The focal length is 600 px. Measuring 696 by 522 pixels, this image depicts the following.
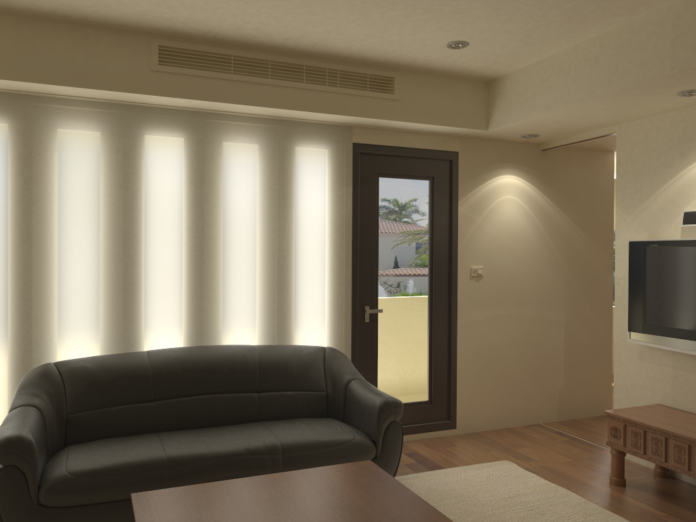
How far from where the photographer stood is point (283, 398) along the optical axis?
13.6 ft

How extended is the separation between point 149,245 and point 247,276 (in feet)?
2.41

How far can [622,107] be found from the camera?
4177 millimetres

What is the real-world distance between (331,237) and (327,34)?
154 cm

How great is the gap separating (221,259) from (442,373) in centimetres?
216

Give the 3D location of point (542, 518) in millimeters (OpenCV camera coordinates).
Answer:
(1154, 1530, 3586)

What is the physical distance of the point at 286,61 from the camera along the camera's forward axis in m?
4.30

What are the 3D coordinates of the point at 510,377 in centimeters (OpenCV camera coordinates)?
(147, 106, 548)

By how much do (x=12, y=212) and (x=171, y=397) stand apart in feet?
5.17

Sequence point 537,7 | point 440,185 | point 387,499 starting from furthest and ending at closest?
point 440,185, point 537,7, point 387,499

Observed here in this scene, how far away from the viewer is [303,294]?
15.3ft

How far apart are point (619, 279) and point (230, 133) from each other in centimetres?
319

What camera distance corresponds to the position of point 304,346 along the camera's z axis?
14.6 ft

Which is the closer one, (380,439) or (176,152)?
(380,439)

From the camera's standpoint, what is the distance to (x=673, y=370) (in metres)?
4.28

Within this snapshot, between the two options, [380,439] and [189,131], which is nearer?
[380,439]

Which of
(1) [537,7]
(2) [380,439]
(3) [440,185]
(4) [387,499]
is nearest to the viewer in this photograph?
(4) [387,499]

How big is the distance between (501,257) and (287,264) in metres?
2.03

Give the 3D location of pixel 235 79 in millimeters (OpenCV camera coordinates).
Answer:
(-776, -1255, 4160)

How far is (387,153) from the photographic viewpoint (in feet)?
16.3

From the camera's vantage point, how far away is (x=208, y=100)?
410 cm

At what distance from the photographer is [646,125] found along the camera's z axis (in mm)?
4500
